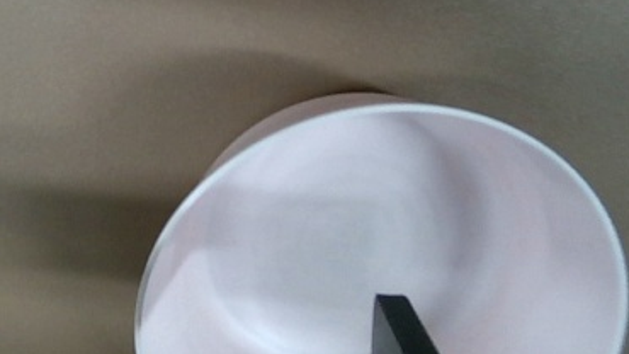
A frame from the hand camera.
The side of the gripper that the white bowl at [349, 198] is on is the right.
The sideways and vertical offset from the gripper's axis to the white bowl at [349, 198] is 0.048 m to the right and 0.025 m up.
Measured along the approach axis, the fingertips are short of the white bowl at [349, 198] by 0.033 m.
